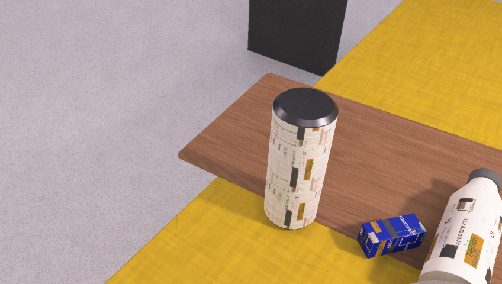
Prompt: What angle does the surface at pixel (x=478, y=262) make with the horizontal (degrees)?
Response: 21 degrees.

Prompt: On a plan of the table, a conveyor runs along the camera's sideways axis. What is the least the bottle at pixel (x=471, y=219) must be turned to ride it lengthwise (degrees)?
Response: 57 degrees.

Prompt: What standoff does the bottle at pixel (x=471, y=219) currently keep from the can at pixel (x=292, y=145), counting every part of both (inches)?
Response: 4.1 in.

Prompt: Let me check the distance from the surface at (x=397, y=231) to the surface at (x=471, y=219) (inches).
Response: 2.4 in.

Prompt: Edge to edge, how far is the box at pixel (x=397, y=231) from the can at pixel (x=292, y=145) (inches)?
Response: 1.7 in.

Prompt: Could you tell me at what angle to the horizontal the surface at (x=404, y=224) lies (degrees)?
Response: 0 degrees.

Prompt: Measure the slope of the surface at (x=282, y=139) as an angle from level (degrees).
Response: 90 degrees.

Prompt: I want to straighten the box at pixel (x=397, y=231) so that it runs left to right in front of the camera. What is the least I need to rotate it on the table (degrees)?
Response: 15 degrees.

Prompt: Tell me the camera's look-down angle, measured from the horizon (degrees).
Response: 41 degrees.

